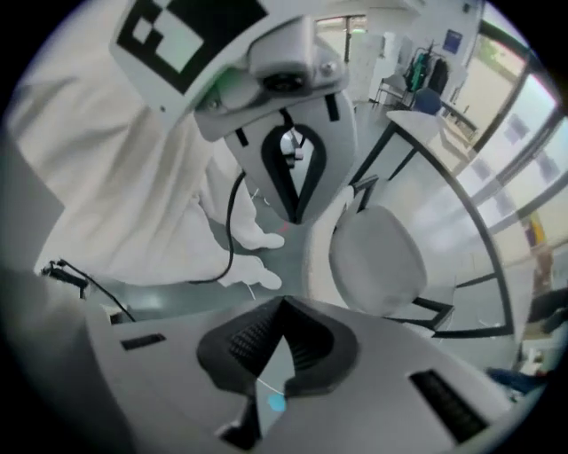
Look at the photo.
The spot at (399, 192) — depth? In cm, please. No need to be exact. Roughly 106 centimeters from the viewpoint.
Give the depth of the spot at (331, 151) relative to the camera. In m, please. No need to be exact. It's about 0.14 meters away.
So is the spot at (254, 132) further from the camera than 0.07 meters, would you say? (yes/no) Yes
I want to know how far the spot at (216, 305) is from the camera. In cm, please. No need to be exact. That's 83 centimeters.
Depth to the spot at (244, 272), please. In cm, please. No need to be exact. Roughly 70 centimeters.
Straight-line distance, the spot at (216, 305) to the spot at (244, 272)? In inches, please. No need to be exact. The distance is about 17 inches.
